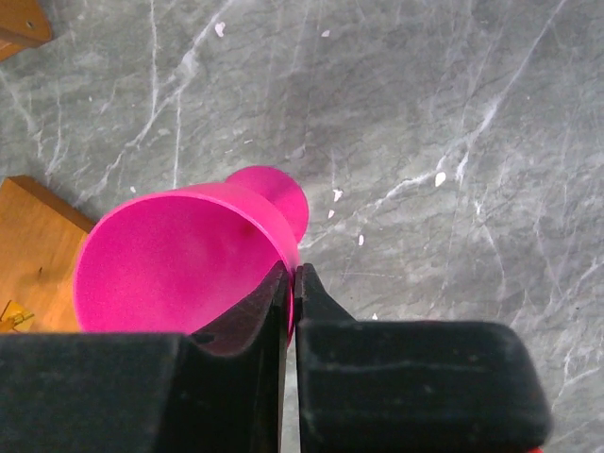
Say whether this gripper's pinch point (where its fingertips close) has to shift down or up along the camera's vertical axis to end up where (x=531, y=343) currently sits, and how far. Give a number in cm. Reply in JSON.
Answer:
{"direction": "down", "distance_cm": 8.1}

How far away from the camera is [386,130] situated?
27.3cm

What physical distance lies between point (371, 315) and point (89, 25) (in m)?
0.311

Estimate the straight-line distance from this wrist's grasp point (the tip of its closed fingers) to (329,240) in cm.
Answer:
14.7

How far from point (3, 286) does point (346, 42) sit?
0.337m

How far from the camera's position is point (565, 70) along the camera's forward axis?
0.254 metres

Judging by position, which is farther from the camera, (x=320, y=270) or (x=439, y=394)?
(x=320, y=270)

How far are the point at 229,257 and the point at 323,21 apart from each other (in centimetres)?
17.7

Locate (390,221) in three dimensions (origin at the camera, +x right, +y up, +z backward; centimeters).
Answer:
(6.3, 0.2, -28.8)

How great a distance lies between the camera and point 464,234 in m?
0.285

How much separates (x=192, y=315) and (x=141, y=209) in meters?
0.060

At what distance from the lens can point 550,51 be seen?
0.252 m

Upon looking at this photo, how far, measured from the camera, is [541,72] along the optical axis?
25.6cm

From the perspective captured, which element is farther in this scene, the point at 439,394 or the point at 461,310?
the point at 461,310

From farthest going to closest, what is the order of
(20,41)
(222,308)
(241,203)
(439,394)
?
(20,41)
(222,308)
(241,203)
(439,394)

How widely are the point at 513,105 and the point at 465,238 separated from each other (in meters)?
0.102

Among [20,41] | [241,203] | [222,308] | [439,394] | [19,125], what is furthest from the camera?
[19,125]

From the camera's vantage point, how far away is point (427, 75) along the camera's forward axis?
0.262 m

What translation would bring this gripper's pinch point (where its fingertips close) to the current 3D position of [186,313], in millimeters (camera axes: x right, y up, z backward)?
(-56, -27, -30)

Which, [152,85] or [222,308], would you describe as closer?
[222,308]

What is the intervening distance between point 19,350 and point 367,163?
0.262m

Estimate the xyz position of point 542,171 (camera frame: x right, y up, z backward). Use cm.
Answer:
(17.1, 3.9, -27.0)

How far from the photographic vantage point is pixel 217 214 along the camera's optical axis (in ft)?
0.660

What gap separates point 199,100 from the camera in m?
0.278

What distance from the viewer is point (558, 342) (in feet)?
0.983

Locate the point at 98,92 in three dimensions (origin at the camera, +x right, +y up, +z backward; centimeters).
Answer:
(-16.2, 10.1, -28.3)

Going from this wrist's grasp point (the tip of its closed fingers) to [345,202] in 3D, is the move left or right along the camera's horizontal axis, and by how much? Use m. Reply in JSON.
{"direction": "right", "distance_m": 0.031}
